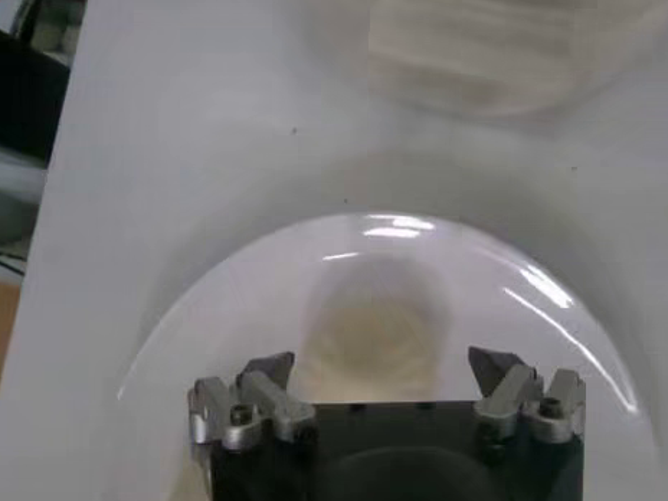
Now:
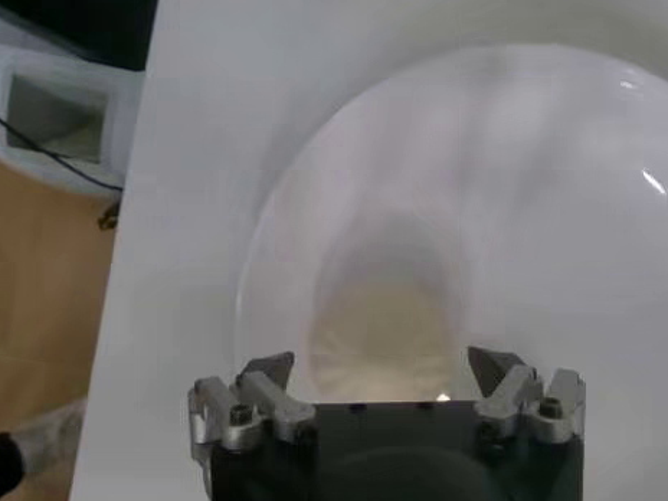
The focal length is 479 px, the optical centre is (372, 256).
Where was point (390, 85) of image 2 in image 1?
[251, 249]
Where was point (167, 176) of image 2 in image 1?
[48, 335]
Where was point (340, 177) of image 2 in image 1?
[205, 336]
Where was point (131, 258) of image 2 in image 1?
[8, 416]
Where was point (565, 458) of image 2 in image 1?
on the gripper
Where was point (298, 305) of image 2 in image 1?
[164, 461]
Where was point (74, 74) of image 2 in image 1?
[37, 182]
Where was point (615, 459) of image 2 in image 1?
out of view
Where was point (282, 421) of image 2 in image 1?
on the gripper
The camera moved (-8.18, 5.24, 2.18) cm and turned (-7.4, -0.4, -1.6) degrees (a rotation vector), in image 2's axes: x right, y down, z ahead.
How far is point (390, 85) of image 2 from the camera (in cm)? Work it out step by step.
Same point in image 1: (251, 249)
Lens distortion: small
Without the rotation = (251, 249) rotated by (7.4, 0.4, 1.6) degrees = (254, 183)
Parallax in x = 254 - 390 = -136 px
Pixels from centre = 254 - 372 = -118 px
Depth = (focal length * move right - pixels from centre * move ahead) / parallax = (479 * (-8.18) - (-118) * 2.18) / (-136) = (-3918.22 - (-257.24)) / (-136) = -3660.98 / (-136) = 26.9 cm
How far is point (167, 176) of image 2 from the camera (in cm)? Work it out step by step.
Same point in image 1: (48, 335)
Lens distortion: small
Without the rotation = (48, 335) rotated by (7.4, 0.4, 1.6) degrees = (55, 263)
Parallax in x = 55 - 167 = -112 px
Pixels from centre = 55 - 372 = -317 px
Depth = (focal length * move right - pixels from centre * move ahead) / parallax = (479 * (-8.18) - (-317) * 2.18) / (-112) = (-3918.22 - (-691.06)) / (-112) = -3227.16 / (-112) = 28.8 cm
